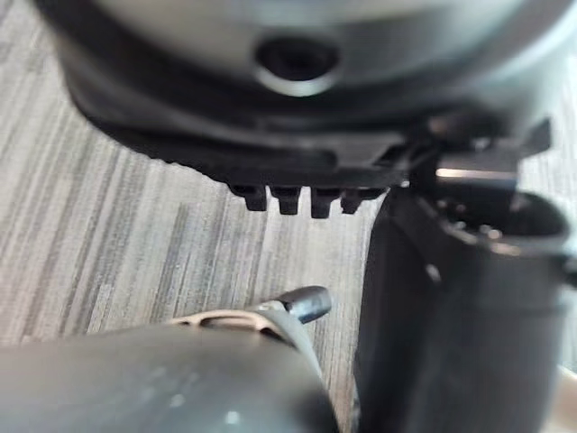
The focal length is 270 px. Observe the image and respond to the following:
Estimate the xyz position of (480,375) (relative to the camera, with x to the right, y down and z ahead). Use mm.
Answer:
(34, 27, 51)

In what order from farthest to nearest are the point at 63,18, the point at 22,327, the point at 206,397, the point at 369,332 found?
the point at 22,327 > the point at 206,397 > the point at 369,332 > the point at 63,18

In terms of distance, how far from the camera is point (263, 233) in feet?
1.96

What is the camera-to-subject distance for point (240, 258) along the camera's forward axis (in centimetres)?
58.6

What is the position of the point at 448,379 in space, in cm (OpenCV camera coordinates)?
(2.4, 2.4, 4.4)

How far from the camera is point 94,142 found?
56.6 cm

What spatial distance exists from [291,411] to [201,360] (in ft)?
0.15

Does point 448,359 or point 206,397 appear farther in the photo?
point 206,397

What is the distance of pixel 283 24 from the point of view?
38mm

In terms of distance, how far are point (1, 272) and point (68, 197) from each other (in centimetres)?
19.6

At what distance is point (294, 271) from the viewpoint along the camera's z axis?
599 millimetres

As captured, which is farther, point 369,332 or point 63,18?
point 369,332

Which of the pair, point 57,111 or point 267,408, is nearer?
point 267,408

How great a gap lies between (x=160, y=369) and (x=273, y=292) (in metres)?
0.49

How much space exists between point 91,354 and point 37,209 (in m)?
0.61

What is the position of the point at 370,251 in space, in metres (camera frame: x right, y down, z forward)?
(0.017, 0.005, 0.065)

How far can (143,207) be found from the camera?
0.57 m

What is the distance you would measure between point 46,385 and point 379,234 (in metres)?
0.12

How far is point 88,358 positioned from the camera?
0.12 metres

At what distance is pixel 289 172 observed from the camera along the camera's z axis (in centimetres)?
7.5

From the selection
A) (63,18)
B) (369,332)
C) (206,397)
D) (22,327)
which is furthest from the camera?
(22,327)

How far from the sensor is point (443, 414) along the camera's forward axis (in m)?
0.04

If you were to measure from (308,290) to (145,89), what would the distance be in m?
0.54
